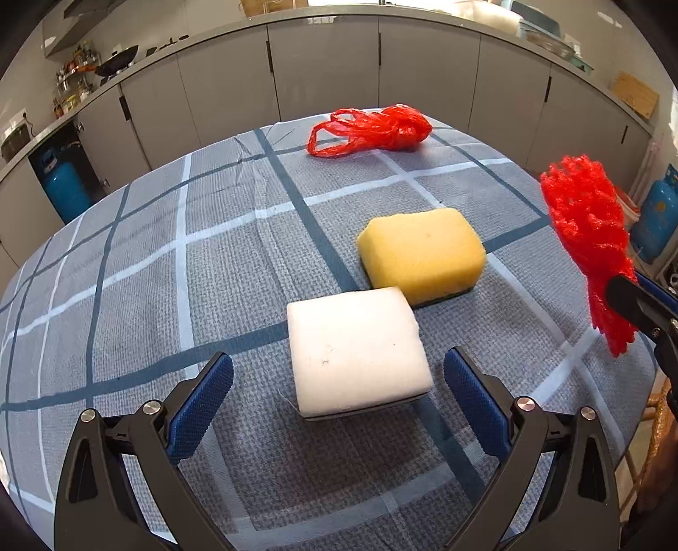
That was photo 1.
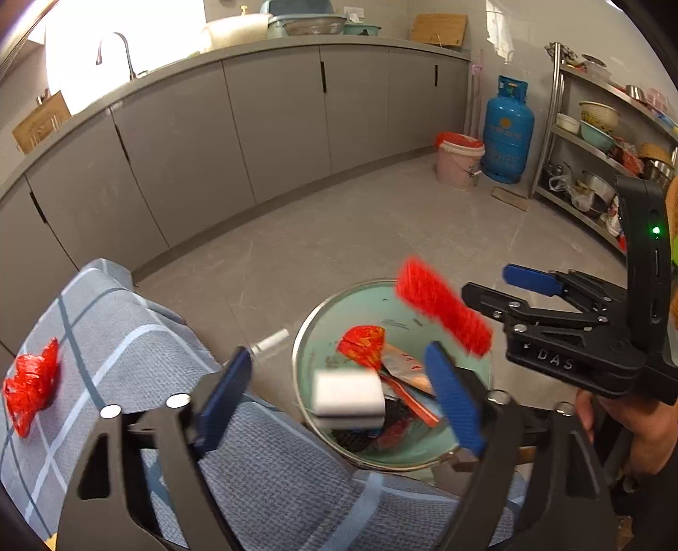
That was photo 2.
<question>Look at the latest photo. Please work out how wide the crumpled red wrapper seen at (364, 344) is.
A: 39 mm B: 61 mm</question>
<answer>B</answer>
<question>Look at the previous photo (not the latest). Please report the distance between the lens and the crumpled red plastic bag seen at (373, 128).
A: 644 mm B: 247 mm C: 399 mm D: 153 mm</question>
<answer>B</answer>
